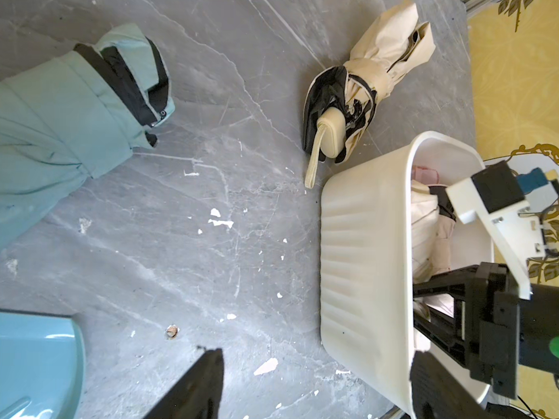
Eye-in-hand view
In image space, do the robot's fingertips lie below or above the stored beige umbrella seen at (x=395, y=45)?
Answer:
below
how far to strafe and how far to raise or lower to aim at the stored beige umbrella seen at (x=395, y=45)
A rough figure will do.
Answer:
right by 99 millimetres, up by 110 millimetres
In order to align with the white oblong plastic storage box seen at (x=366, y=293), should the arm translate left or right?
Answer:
right
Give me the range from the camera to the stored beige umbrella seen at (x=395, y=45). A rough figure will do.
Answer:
321 millimetres
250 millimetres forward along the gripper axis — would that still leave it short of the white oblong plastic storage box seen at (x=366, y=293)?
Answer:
no
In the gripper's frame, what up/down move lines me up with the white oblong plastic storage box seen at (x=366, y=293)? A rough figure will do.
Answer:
down by 87 millimetres
